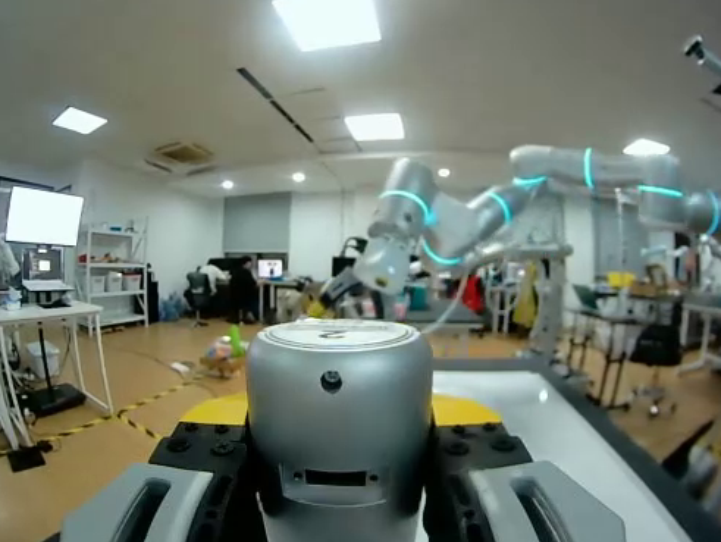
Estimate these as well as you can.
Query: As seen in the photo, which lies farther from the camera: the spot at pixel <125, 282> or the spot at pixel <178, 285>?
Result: spot at pixel <178, 285>
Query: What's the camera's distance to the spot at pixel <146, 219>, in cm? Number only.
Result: 411
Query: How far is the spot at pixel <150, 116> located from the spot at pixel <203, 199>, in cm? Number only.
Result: 315
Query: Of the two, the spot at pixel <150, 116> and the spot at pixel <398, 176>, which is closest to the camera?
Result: spot at pixel <398, 176>
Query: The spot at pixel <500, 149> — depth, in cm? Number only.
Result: 356
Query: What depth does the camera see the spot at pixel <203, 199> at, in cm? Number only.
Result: 550
